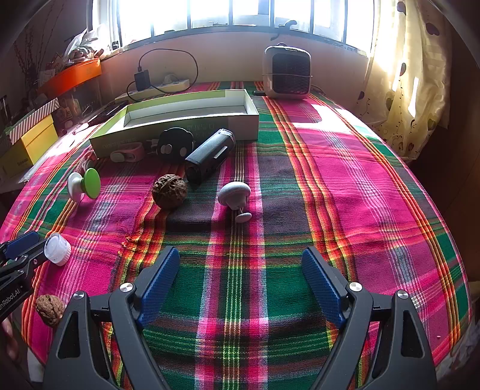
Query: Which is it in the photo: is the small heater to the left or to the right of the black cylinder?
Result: right
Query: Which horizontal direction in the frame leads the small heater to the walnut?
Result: left
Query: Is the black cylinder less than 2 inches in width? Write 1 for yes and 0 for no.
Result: 1
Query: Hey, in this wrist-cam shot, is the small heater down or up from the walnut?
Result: up
